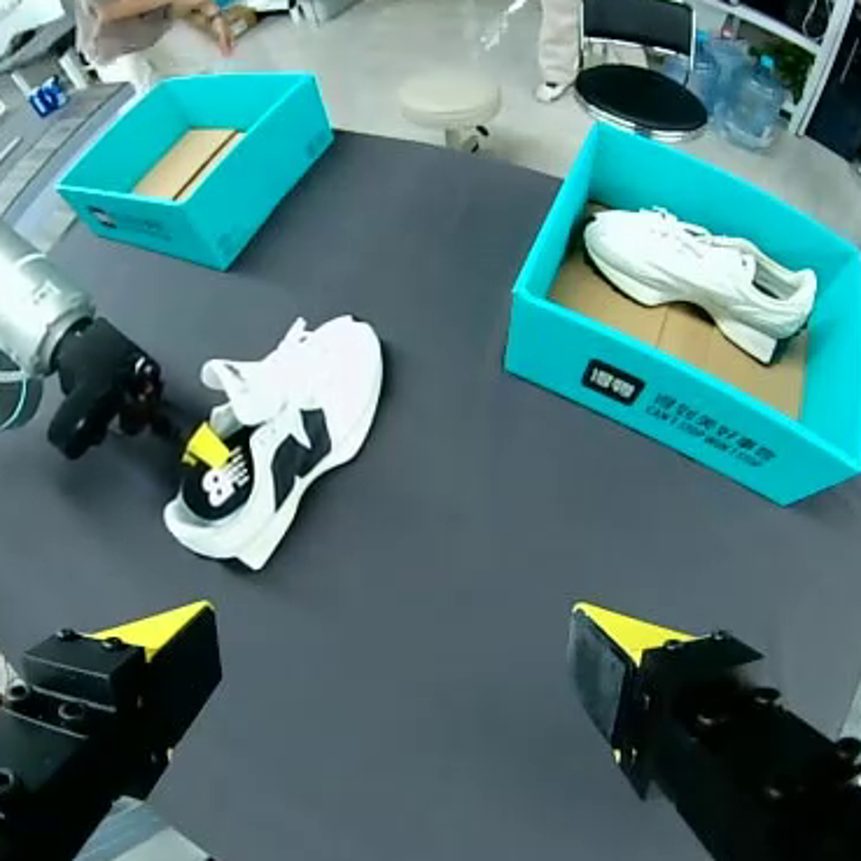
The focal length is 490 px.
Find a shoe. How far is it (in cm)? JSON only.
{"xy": [276, 423], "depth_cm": 43.8}
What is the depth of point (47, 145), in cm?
97.9
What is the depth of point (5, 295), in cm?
32.5
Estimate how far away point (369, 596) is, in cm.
46.4
